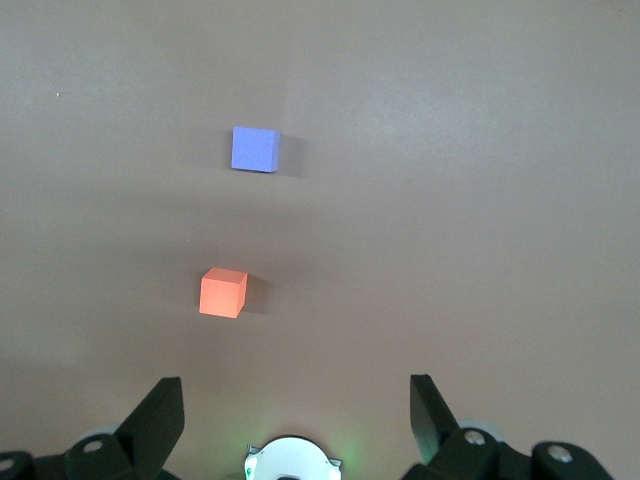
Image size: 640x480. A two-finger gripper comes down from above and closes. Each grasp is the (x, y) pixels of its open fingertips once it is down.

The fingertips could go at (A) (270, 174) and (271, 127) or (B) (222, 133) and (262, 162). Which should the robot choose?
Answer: A

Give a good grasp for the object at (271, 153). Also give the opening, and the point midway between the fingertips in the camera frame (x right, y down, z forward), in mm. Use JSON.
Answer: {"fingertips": [[255, 119], [255, 178]], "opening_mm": 88, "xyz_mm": [-102, -141, 591]}

